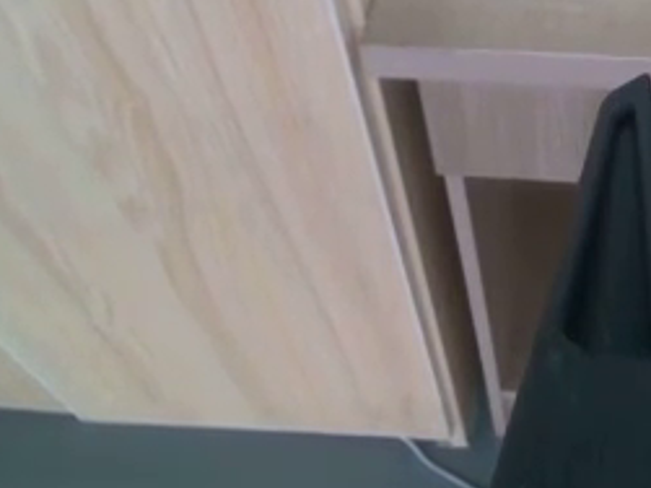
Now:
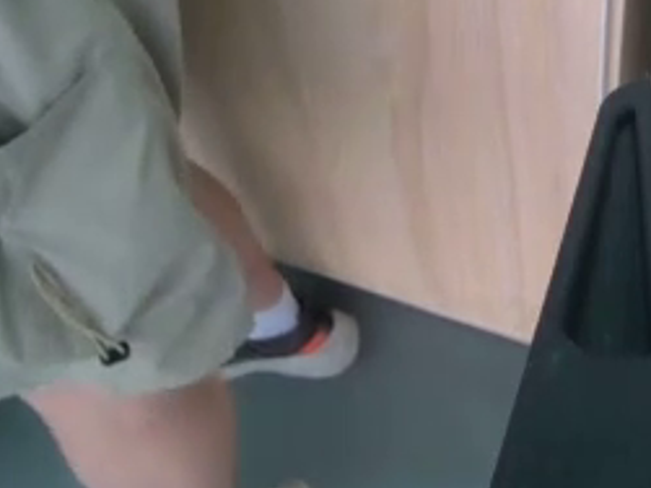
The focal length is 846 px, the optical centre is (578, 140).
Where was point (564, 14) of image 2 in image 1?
[317, 122]
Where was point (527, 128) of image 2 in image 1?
[314, 239]
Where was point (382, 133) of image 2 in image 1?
[154, 273]
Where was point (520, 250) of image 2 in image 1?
[344, 356]
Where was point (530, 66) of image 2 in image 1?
[297, 179]
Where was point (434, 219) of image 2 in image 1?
[242, 344]
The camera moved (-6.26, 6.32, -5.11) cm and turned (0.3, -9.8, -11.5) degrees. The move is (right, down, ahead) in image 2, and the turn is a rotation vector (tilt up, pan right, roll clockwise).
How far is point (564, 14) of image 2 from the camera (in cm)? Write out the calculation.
Match in image 1: (317, 122)
Lens distortion: small
With the camera's turn undone = (317, 122) rotated by (-0.3, 9.8, 11.5) degrees = (476, 91)
Shift in x = 476 - 564 = -88 px
Pixels from centre = 476 - 578 = -102 px
Depth = (focal length * move right - pixels from centre * move ahead) / shift = (846 * (-6.26) - (-102) * (-5.11)) / (-88) = (-5295.96 - 521.22) / (-88) = -5817.18 / (-88) = 66.1 cm
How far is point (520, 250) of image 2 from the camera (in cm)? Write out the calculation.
Match in image 1: (344, 356)
Lens distortion: small
With the camera's turn undone = (344, 356) rotated by (-0.3, 9.8, 11.5) degrees = (456, 318)
Shift in y = 318 - 250 = 68 px
Pixels from centre = 318 - 140 = 178 px
Depth = (focal length * move down - pixels from centre * move ahead) / shift = (846 * 6.32 - 178 * (-5.11)) / 68 = (5346.72 - (-909.58)) / 68 = 6256.3 / 68 = 92.0 cm
